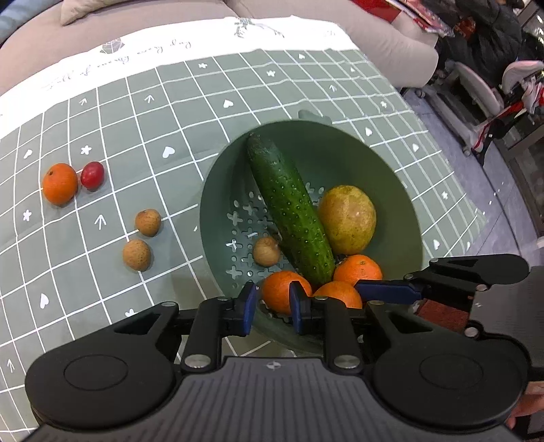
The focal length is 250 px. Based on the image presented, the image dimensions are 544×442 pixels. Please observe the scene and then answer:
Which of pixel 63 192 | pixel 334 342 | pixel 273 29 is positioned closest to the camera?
pixel 334 342

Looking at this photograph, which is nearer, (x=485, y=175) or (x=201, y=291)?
(x=201, y=291)

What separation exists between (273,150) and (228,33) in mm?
363

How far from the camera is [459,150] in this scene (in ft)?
3.942

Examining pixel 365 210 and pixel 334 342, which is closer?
pixel 334 342

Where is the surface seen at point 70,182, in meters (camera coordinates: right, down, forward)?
(-0.209, -0.046, 0.196)

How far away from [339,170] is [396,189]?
6.2 cm

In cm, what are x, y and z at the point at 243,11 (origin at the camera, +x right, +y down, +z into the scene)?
(-7.4, -52.8, 45.1)

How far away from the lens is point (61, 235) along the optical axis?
0.194m

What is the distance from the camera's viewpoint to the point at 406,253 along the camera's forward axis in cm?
22.0

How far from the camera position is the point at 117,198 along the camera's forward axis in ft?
0.740

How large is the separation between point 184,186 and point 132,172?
0.063 meters

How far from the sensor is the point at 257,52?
36.5 cm

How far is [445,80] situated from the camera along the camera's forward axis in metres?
1.402

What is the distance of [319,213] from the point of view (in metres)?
0.239

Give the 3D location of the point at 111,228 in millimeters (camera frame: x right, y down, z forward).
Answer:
(-161, 1, 215)

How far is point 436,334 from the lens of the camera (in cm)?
6.2

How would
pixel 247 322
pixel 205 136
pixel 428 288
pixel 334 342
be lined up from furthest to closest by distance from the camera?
pixel 205 136
pixel 428 288
pixel 247 322
pixel 334 342

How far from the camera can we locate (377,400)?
1.77 inches

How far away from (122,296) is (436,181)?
18.90 inches

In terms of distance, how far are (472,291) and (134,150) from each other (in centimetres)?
33.3

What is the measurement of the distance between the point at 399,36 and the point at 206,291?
1.084m

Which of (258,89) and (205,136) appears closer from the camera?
(205,136)
